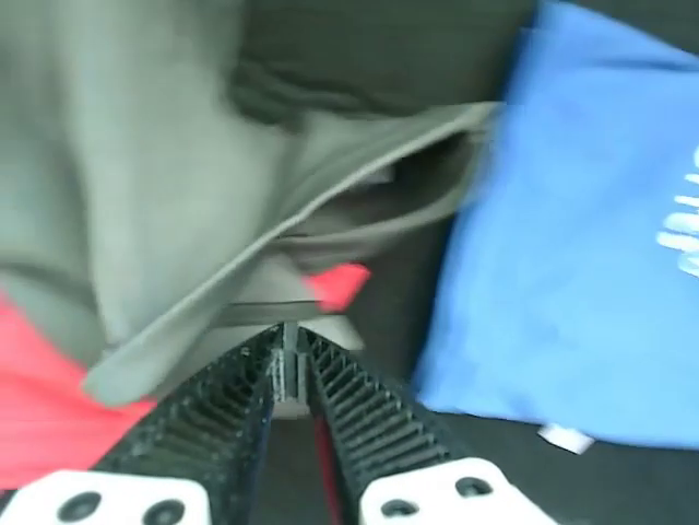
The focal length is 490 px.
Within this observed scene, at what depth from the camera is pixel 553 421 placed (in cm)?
21.6

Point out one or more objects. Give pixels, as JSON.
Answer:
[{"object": "grey shirt", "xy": [165, 164]}, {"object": "red shirt", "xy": [44, 410]}]

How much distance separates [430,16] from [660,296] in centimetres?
14.9

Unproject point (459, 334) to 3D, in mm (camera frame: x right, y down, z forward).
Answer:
(48, 34, 216)

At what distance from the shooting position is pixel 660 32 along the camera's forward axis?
0.191m

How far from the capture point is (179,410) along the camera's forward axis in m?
0.088

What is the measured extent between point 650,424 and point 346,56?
20.4 centimetres

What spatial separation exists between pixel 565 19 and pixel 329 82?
97mm

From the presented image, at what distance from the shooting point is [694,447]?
8.21 inches

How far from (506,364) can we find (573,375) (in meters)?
0.028

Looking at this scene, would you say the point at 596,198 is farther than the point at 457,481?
Yes

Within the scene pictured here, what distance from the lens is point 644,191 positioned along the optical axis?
19.9 centimetres

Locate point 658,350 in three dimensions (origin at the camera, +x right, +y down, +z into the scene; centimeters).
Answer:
(12.9, 3.9, 20.7)

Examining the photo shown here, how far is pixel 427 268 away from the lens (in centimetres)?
21.7

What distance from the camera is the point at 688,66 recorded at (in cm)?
19.1

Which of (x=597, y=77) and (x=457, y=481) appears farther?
(x=597, y=77)

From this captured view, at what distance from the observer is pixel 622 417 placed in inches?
8.35
